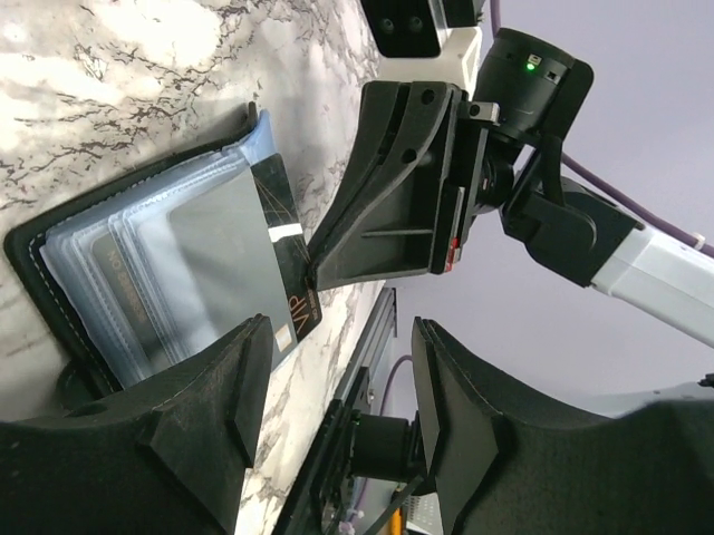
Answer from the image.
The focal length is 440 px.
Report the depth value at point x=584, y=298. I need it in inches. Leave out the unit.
25.9
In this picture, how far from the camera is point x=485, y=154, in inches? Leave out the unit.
11.2
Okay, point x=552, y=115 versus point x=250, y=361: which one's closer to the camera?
point x=250, y=361
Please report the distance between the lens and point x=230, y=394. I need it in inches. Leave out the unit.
4.0
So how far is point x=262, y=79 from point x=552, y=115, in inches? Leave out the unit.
7.3
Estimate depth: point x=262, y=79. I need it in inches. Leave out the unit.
9.7
